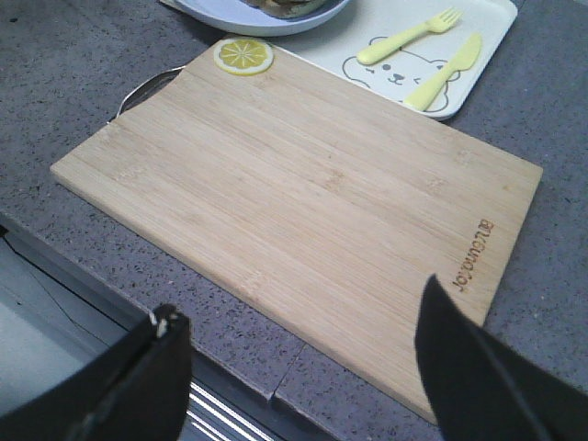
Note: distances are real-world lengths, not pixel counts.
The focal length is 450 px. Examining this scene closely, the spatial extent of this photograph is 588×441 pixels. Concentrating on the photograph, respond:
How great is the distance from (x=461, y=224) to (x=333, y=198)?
0.10m

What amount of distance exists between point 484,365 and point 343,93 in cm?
37.8

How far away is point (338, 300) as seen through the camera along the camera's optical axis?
307 millimetres

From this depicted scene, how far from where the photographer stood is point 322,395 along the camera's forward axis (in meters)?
0.29

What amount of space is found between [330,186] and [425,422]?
17.8cm

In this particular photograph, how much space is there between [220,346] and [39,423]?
240mm

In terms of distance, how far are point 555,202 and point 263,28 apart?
1.035 ft

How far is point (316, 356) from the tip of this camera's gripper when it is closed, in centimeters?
19.5

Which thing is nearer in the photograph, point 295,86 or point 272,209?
point 272,209

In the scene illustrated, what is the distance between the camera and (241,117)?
403mm

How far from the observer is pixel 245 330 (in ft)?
1.00

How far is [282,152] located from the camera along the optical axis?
38.3cm

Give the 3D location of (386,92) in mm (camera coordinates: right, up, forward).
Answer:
(96, 119, 459)

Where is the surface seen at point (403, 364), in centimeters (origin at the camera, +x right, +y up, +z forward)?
(7.1, -9.7, 28.5)

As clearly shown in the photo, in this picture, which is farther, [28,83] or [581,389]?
[28,83]

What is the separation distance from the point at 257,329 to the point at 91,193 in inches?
6.47

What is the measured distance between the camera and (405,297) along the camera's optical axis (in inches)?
12.25

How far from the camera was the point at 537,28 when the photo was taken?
560 millimetres

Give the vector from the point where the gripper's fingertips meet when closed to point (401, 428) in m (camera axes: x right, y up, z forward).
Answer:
(0.064, -0.101, 0.162)

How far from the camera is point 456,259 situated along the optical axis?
0.33 m

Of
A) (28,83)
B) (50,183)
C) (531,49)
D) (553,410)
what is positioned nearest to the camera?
(553,410)

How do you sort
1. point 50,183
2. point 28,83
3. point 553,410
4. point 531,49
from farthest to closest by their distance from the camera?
point 531,49
point 28,83
point 50,183
point 553,410

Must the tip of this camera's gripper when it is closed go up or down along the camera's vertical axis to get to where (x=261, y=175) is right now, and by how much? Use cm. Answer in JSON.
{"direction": "up", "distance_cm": 6.0}

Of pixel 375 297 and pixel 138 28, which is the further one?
pixel 138 28

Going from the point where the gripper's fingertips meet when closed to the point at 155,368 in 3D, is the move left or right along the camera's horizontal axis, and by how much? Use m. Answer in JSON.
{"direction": "left", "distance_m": 0.030}

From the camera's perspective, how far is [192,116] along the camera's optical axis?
1.309ft

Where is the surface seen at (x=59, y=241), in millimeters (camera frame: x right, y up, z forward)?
(-170, -23, 334)
